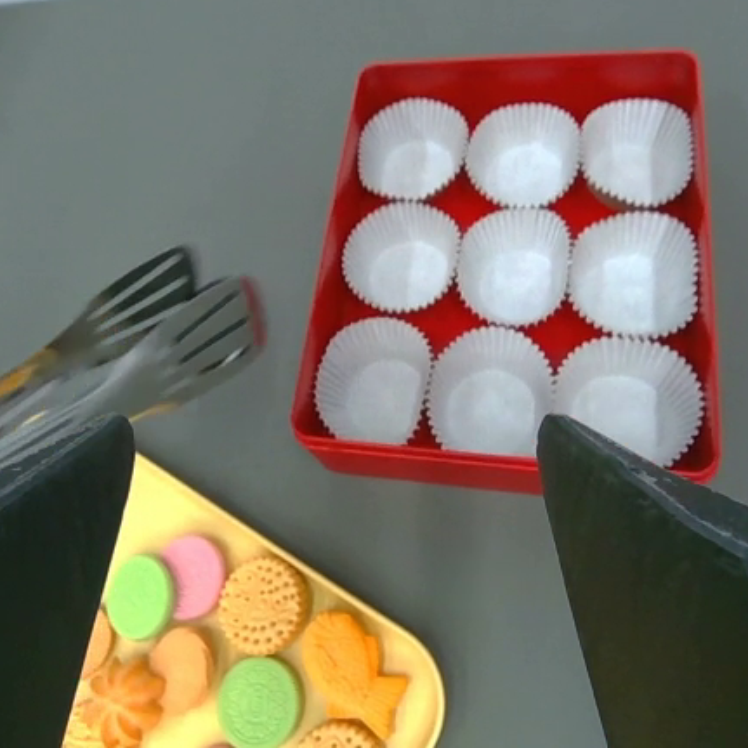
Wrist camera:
Direction check: does moving the orange cookie located at (264, 601) to the green cookie located at (139, 596) mean going left or right in the image?
left
Please indicate whether the tray located at (167, 509) is to the right or left of the gripper jaws in the image.
left
hey, in this photo is the red box located at (571, 80) on the left or right side of the tray located at (167, 509)?
right
Considering only the image's vertical axis, to reach the orange cookie located at (264, 601), which way does the red box located at (571, 80) need to move?
down
To put the tray located at (167, 509) at the red box located at (571, 80), which way in the frame must it move? Answer with up or down.
up
